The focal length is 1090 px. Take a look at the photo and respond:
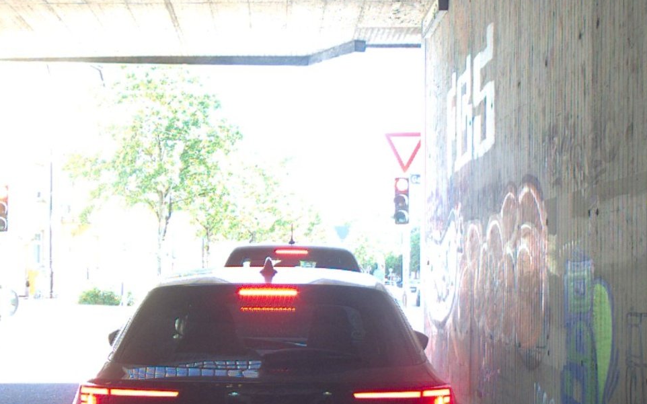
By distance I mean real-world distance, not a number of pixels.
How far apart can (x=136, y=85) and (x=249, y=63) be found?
3803 cm

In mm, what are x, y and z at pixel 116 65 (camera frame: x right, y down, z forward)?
(-3346, -2092, 17692)

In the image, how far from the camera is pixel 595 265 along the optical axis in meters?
7.54

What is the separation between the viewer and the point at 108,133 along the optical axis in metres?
60.0

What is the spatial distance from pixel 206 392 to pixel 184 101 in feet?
170

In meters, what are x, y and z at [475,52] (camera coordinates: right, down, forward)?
(1.67, -1.57, 12.10)

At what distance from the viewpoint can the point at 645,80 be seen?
6484mm

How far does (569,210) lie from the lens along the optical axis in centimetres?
823

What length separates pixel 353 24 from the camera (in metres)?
15.6

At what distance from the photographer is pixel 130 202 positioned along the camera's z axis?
6081 centimetres

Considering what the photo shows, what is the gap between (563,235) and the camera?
837 centimetres

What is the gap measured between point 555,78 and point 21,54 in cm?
1070

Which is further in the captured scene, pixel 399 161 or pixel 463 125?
pixel 399 161

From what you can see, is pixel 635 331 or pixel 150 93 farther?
pixel 150 93

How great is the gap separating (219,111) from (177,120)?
2190 mm

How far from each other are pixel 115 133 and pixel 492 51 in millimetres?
50710

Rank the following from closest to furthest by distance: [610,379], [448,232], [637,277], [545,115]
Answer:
[637,277], [610,379], [545,115], [448,232]

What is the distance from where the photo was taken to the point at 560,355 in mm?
8329

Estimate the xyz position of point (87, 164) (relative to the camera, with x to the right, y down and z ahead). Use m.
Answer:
(-12.23, -1.85, 56.26)

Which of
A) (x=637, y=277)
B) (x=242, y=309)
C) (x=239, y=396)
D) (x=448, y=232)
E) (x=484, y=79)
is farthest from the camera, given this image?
(x=448, y=232)

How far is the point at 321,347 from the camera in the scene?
4.39 m

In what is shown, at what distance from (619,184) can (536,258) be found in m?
2.26

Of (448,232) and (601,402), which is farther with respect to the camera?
(448,232)
